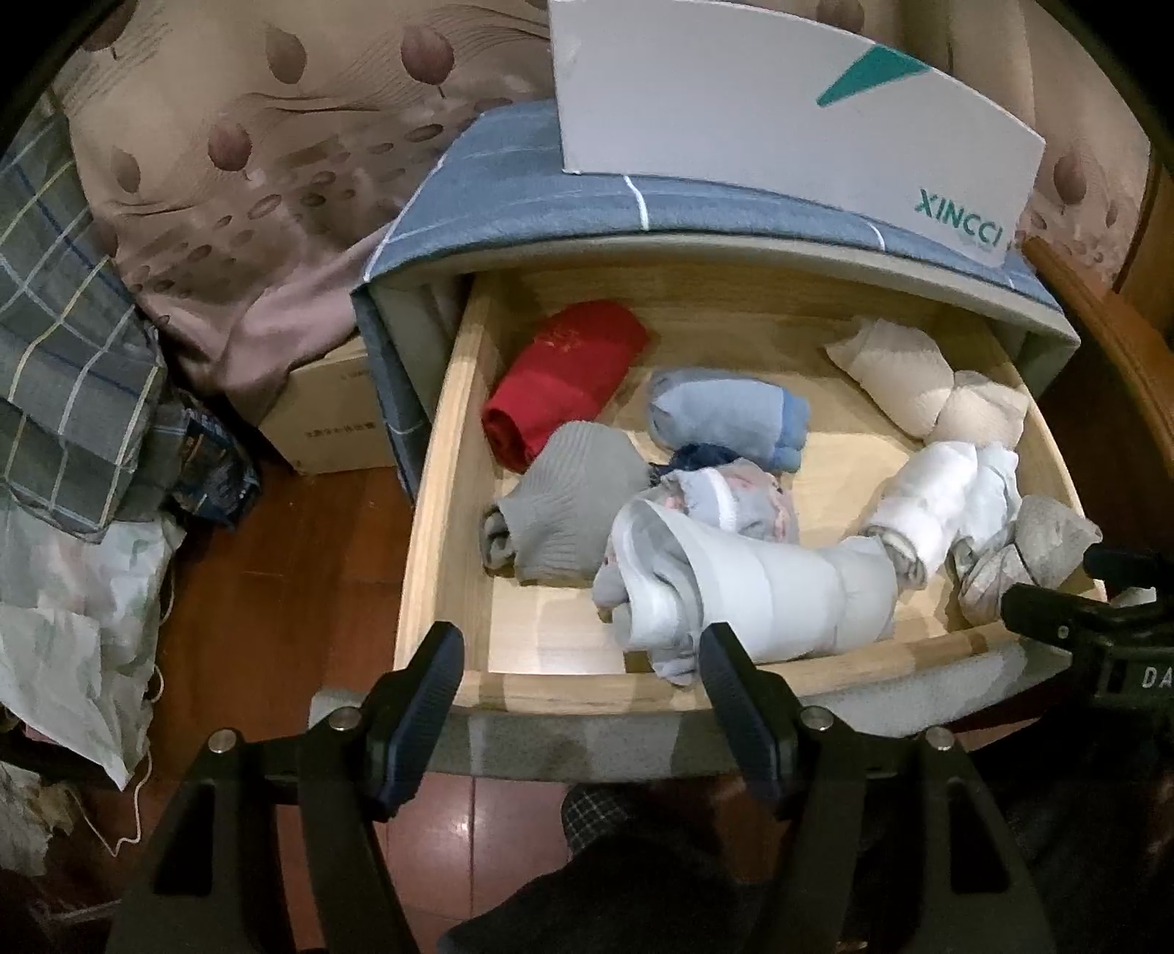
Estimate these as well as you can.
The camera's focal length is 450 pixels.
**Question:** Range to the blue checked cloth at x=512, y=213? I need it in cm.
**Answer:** 17.0 centimetres

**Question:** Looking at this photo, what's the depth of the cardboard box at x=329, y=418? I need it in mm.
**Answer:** 557 millimetres

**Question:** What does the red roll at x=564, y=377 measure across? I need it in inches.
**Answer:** 2.4 inches

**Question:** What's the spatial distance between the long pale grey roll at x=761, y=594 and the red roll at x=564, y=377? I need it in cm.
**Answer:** 17.0 centimetres

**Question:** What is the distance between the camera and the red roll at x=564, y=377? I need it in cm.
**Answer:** 24.9 centimetres

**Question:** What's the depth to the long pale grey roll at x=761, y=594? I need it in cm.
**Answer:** 12.8 centimetres

